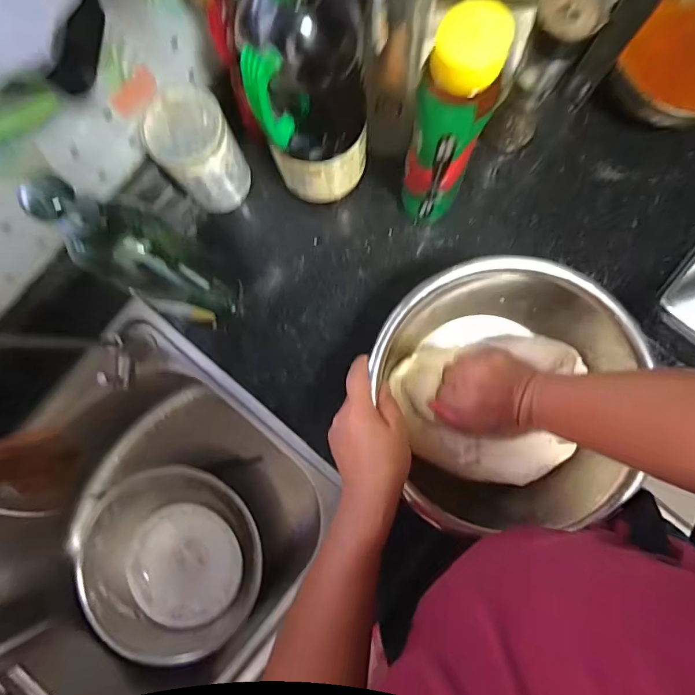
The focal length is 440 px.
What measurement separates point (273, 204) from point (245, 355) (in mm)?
193

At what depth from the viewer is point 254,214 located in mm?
566

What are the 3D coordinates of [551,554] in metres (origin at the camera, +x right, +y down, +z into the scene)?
(0.134, 0.136, 0.292)

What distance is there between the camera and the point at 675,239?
0.53 m

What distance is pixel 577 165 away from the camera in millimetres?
555

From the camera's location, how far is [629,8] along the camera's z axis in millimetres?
431

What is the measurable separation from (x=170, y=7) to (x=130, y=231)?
0.24 meters

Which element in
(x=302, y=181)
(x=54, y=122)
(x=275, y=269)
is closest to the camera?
(x=54, y=122)

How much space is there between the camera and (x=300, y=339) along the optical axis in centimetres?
54.3

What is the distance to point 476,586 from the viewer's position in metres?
0.29

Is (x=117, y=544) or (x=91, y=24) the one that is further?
(x=117, y=544)

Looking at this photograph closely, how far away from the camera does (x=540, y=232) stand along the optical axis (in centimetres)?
54.3

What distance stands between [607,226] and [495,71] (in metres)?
0.30

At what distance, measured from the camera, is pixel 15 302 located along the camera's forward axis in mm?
512

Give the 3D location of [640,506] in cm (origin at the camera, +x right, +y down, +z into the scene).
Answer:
(26.5, 14.4, 40.2)

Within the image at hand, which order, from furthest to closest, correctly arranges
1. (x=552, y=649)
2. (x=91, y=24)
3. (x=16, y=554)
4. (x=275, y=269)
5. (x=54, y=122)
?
(x=16, y=554) > (x=275, y=269) > (x=54, y=122) > (x=91, y=24) > (x=552, y=649)

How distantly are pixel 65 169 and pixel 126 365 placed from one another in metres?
0.22

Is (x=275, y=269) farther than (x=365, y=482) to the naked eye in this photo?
Yes

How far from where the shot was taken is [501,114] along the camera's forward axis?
0.51m

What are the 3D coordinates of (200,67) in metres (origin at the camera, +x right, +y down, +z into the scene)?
(-0.164, -0.313, 0.497)

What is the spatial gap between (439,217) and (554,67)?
7.25 inches

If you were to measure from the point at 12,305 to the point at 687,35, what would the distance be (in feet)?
2.74

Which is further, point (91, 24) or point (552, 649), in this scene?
point (91, 24)
